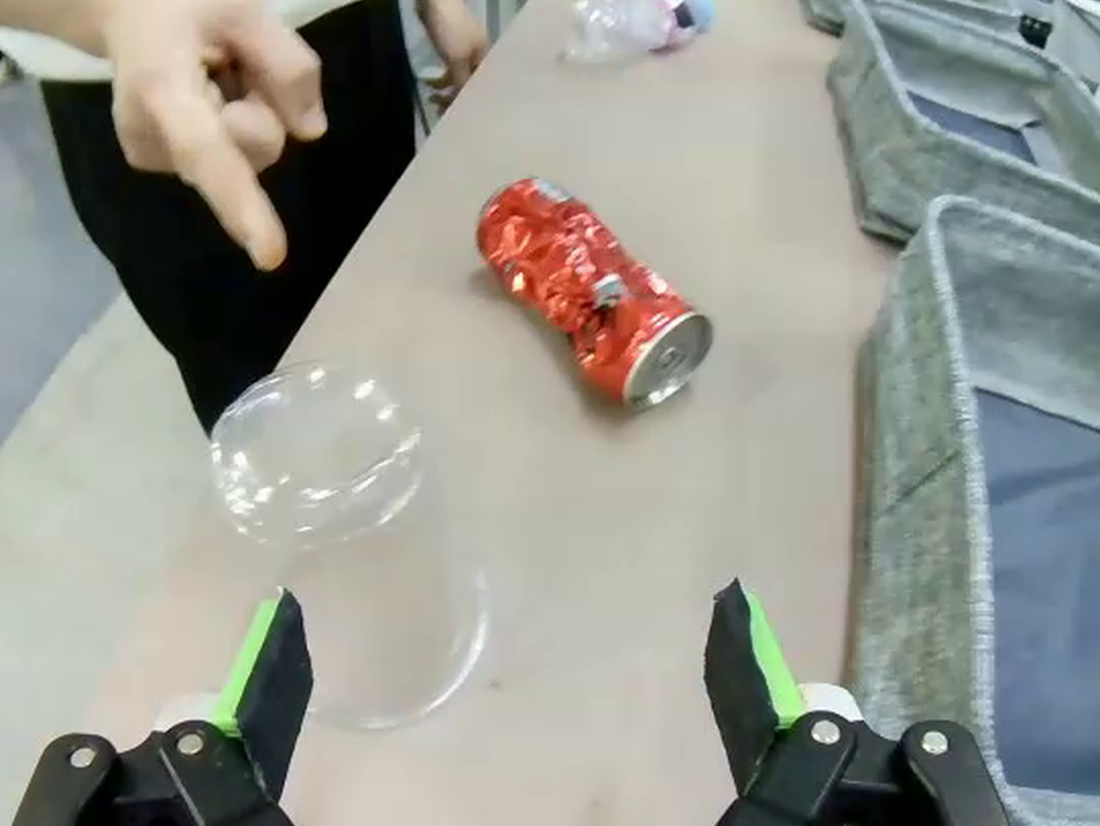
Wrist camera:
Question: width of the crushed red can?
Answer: 4.8 centimeters

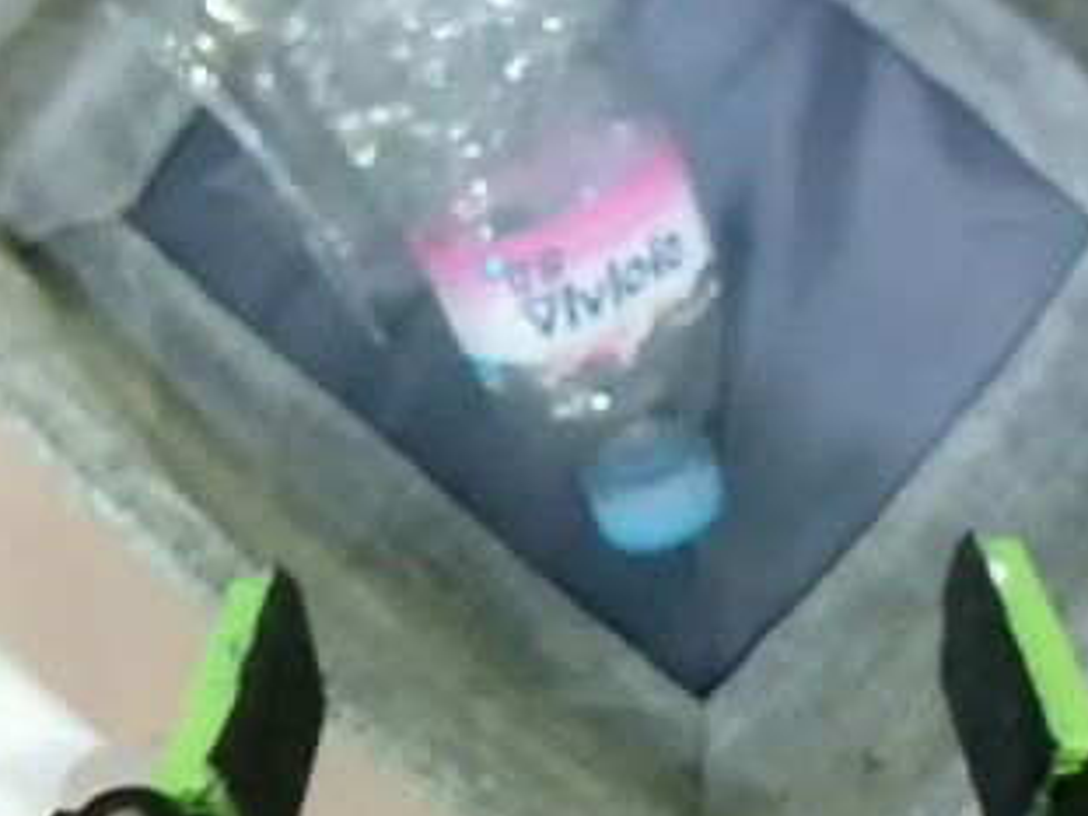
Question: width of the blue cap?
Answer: 3.0 centimeters

